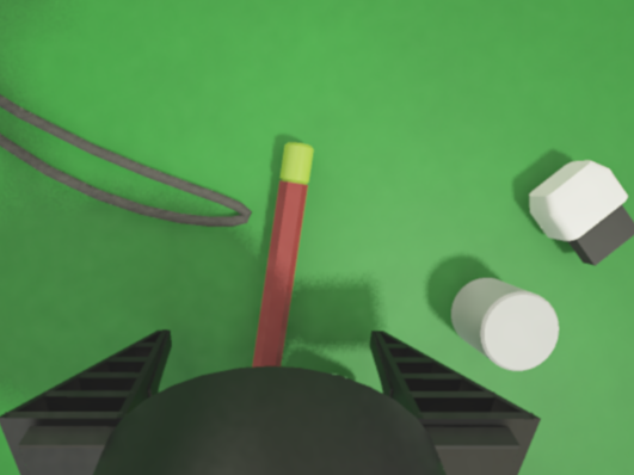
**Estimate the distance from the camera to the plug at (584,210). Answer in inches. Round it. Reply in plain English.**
6 in from the camera.

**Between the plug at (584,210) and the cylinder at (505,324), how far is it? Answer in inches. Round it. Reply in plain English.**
approx 2 in

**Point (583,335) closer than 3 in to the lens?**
no

